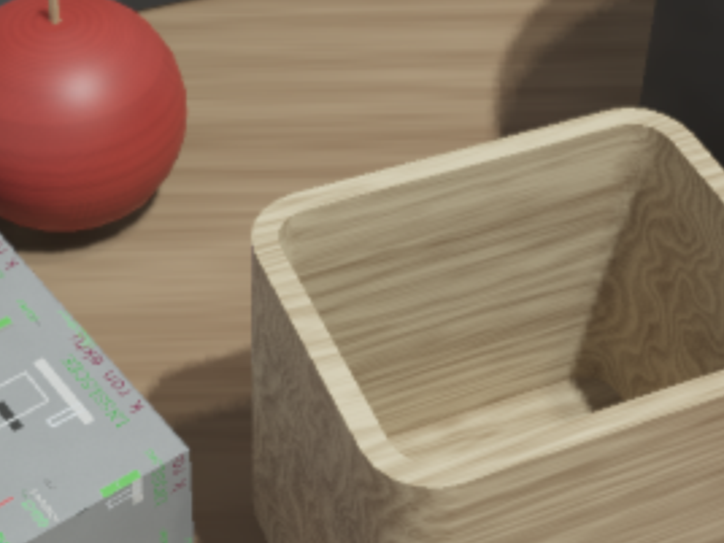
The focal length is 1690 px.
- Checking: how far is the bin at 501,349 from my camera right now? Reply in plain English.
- The depth is 398 millimeters.
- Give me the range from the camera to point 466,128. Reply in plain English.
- 487 millimeters from the camera.
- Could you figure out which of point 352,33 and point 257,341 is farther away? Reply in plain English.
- Point 352,33 is further.
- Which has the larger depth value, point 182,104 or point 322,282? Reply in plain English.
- Point 182,104 is further.
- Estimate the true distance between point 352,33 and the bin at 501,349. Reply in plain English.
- Close to 154 millimeters.
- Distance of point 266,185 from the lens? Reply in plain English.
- 467 millimeters or so.
